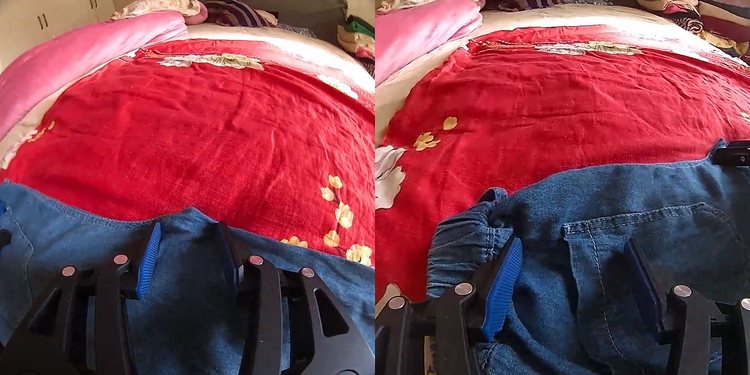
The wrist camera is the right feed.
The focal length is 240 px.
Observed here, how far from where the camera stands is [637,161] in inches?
7.26

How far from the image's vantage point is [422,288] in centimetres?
10.7

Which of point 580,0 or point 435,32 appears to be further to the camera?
point 580,0

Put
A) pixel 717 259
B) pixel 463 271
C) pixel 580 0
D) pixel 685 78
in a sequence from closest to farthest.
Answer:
pixel 463 271 → pixel 717 259 → pixel 685 78 → pixel 580 0

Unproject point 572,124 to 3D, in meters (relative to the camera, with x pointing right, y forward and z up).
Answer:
(0.009, 0.213, 0.058)

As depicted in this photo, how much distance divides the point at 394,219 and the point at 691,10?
189.1 cm

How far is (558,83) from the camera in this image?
260mm

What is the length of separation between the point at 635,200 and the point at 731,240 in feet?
0.226

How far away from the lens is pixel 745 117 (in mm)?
264

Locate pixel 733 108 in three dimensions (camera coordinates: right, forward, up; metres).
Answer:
(0.253, 0.273, 0.118)

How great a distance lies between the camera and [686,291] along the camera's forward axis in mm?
69

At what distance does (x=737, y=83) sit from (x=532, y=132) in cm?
44.7

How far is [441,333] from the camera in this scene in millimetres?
52

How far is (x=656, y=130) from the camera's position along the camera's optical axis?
21.8 cm

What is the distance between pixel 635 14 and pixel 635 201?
1.426m

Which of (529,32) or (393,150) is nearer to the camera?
(393,150)

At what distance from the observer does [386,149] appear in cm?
19.9

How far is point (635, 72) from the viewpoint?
317 millimetres

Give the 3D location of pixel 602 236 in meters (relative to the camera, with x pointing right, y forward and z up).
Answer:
(0.020, 0.116, -0.024)

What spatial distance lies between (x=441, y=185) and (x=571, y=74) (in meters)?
0.203

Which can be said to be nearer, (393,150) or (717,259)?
(717,259)

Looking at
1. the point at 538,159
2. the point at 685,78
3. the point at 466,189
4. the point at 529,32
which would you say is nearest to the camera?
the point at 466,189

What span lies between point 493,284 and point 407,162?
14.8 cm
